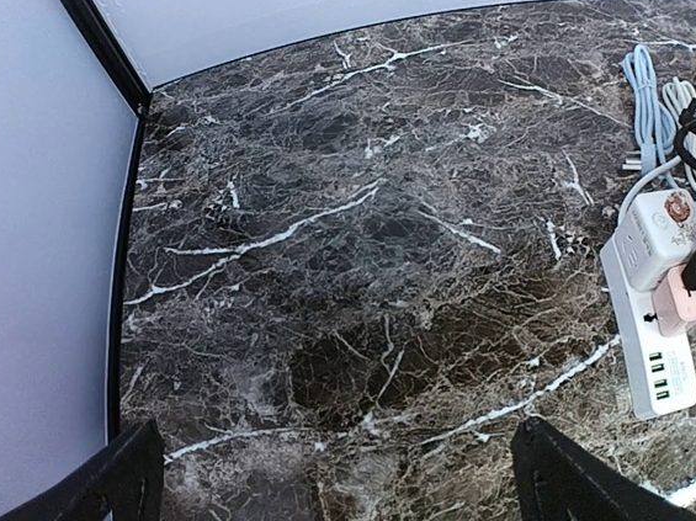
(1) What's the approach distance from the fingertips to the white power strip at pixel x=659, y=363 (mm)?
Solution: 118 millimeters
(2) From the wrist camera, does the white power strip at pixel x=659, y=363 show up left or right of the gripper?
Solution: right
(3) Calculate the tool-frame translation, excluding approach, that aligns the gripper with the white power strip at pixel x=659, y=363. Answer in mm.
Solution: 244 millimeters right, 107 millimeters down
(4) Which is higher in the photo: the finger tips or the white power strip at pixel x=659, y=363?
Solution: the white power strip at pixel x=659, y=363
